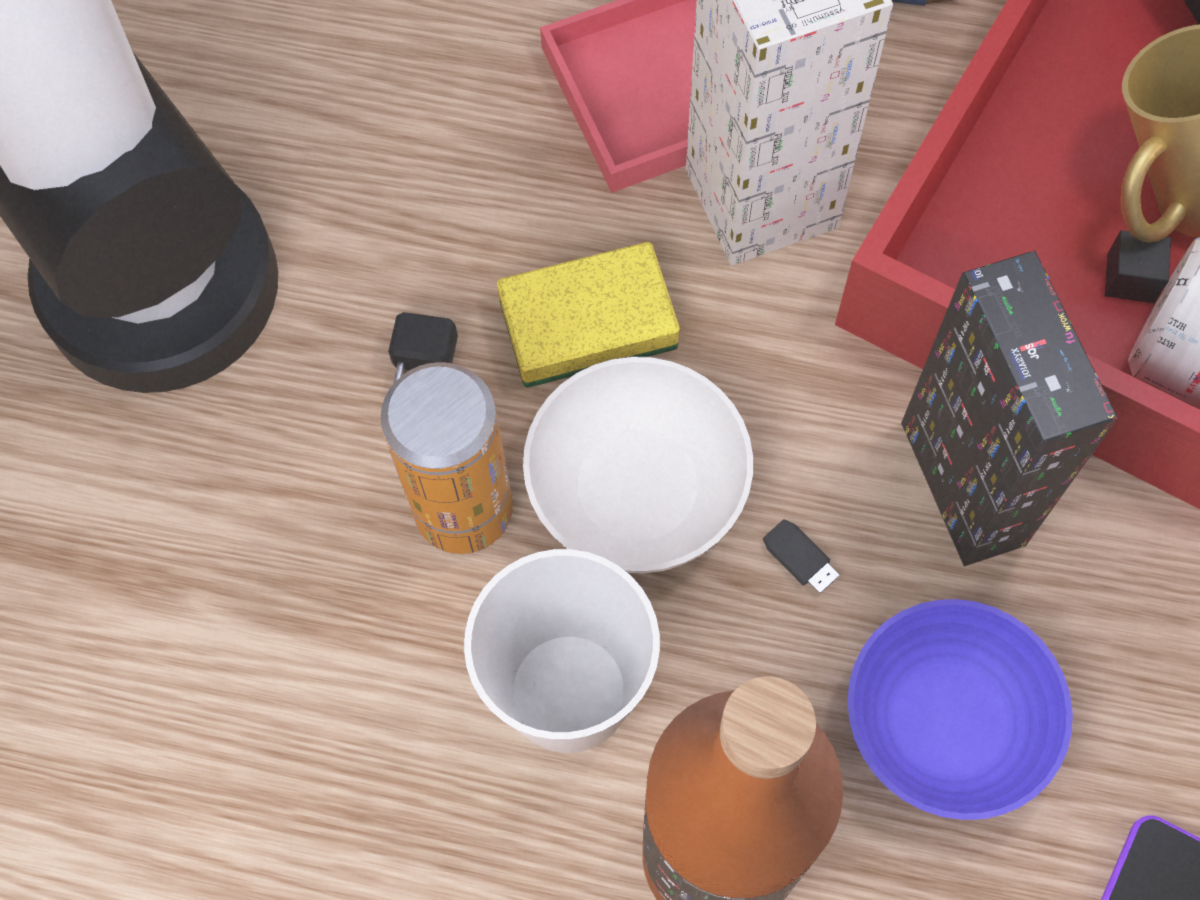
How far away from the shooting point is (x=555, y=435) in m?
0.869

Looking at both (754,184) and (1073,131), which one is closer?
(754,184)

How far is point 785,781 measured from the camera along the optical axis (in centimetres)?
55.3

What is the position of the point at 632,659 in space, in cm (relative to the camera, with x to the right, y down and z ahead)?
(1.6, 10.3, 80.1)

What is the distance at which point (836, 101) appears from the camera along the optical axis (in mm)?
803

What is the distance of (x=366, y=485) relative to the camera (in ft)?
2.885

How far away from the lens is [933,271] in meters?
0.919

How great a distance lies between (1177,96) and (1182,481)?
0.217 metres

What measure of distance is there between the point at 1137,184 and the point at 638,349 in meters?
0.275

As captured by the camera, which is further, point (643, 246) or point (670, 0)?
point (670, 0)

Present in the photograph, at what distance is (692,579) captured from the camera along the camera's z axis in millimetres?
857

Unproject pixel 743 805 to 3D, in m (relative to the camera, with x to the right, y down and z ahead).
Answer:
(0.051, 0.126, 0.579)

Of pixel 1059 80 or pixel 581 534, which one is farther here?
pixel 1059 80

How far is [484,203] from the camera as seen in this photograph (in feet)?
3.094

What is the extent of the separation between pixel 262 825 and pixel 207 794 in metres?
0.033

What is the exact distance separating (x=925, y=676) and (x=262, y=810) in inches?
13.43

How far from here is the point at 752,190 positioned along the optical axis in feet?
2.799
